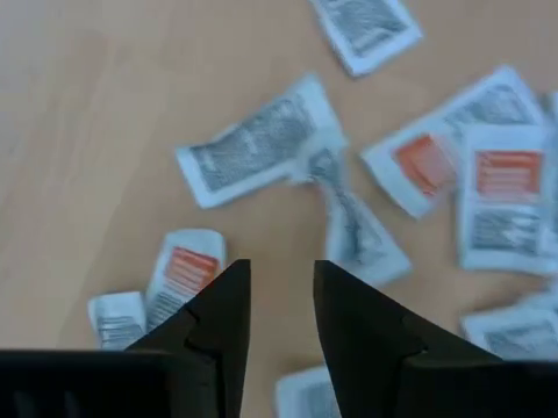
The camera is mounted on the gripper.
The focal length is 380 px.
If this image had been mistakenly mirrored left-to-right, on which side of the white packet seen at (230,166) would the orange-printed packet seen at (505,208) appear, left or right? Answer: left
Suppose wrapping paper unrolled sideways across the frame reached the orange-printed packet seen at (505,208) first and the white packet seen at (230,166) second. Which edge, left or right, did it start at? Answer: right
